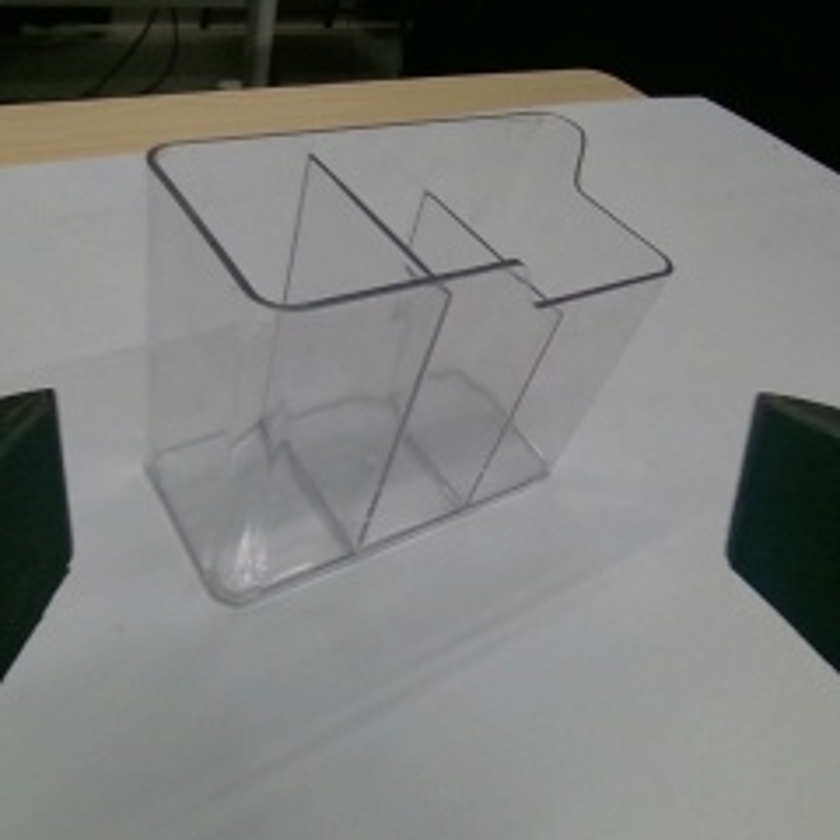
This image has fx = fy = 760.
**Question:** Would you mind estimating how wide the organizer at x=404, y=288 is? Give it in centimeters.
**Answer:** approximately 13.2 cm

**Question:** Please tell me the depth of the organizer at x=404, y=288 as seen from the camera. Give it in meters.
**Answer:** approximately 0.146 m

